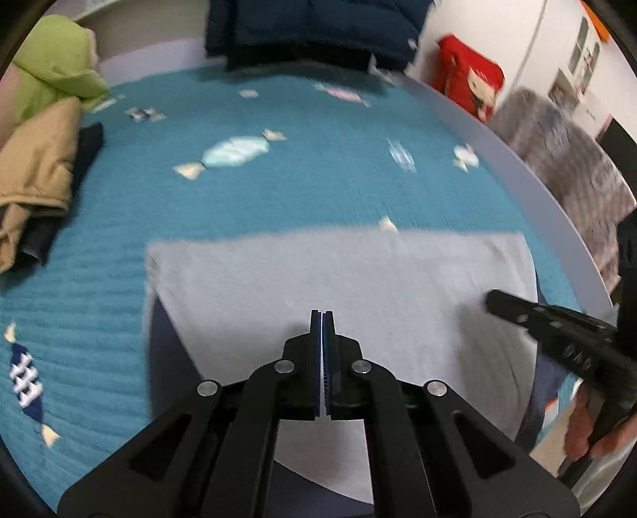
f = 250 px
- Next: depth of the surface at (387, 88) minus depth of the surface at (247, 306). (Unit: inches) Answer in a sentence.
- The range offset of the surface at (387, 88) beyond the surface at (247, 306) is 20.0 inches.
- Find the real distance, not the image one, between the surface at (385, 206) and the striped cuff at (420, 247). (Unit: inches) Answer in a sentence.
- No striped cuff in view, so I can't say.
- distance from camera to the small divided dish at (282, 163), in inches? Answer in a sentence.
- This image doesn't seem to have a small divided dish in it.
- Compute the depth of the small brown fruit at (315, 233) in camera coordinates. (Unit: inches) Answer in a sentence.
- I don't see any small brown fruit in this image.
